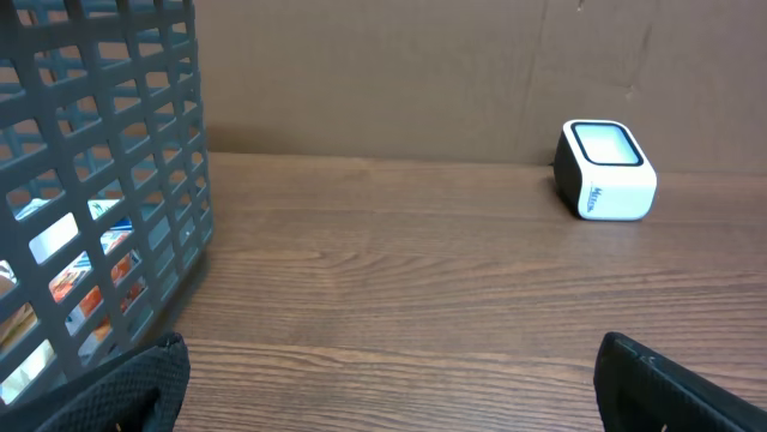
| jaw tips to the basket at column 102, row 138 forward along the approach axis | 115 mm |
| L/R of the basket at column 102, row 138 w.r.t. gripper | left |
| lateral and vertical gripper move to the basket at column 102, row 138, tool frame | left 138 mm and up 24 mm |
